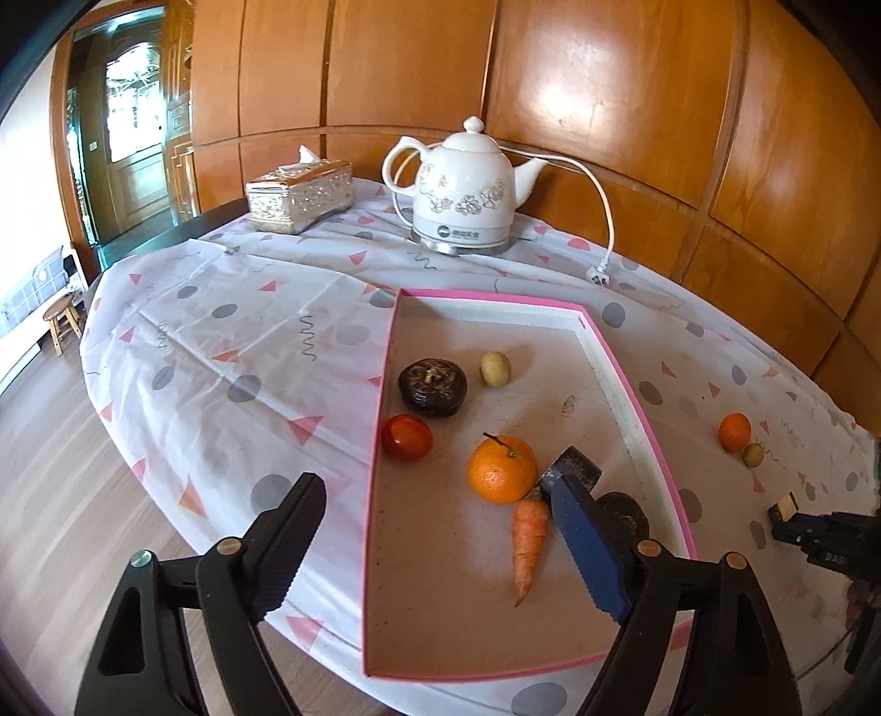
Q1. How wide is the dark round fruit at (433, 386) from the gripper's point of view? Measure in inches.
A1. 2

Q2. Which is the more faraway one, the dark round fruit at (433, 386) or the gold tissue box?
A2. gold tissue box

Q3. which is deeper the white kettle or the pink-rimmed tray
A3. white kettle

Q4. How much is the distance from the dark round fruit at (433, 386) to the white kettle at (466, 192)? Measure in inches.
A4. 12

